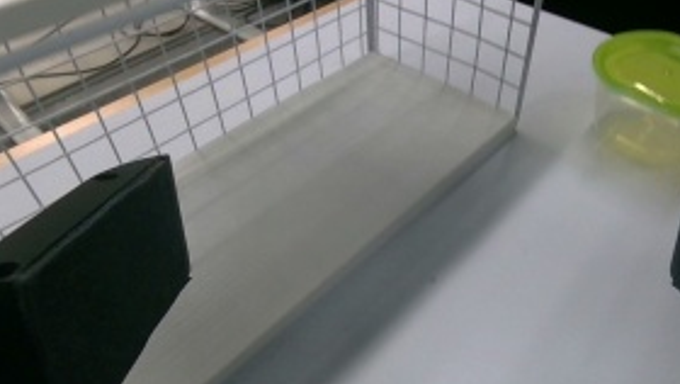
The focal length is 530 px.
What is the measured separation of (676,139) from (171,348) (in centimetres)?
37.1

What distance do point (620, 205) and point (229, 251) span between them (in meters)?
0.259

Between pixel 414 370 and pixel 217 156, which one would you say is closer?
pixel 414 370

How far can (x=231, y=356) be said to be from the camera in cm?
27.0

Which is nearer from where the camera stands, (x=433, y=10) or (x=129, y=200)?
(x=129, y=200)

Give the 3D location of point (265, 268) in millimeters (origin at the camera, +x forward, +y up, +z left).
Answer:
(308, -44, 41)

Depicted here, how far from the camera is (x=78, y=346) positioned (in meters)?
0.070

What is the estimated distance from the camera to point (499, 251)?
324 mm

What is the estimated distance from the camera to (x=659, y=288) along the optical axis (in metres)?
0.296

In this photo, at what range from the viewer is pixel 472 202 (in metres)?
0.355

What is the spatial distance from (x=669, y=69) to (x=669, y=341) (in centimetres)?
19.9

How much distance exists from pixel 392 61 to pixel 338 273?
233 millimetres

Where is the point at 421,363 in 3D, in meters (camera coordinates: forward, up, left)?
(0.275, -0.090, -0.043)

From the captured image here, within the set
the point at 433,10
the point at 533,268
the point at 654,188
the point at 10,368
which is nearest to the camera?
the point at 10,368

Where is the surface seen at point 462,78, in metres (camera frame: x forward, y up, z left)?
(0.461, 0.101, -0.110)

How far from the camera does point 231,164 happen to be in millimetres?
376

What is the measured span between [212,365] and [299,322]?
0.053 metres

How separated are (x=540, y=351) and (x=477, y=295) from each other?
4.7cm

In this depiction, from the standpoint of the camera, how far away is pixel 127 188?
8.1 cm

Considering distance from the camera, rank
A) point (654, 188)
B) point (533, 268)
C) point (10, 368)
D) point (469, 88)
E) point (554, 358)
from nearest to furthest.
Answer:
1. point (10, 368)
2. point (554, 358)
3. point (533, 268)
4. point (654, 188)
5. point (469, 88)

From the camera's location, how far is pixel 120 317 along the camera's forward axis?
0.079 meters

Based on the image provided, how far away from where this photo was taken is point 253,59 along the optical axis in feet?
1.665
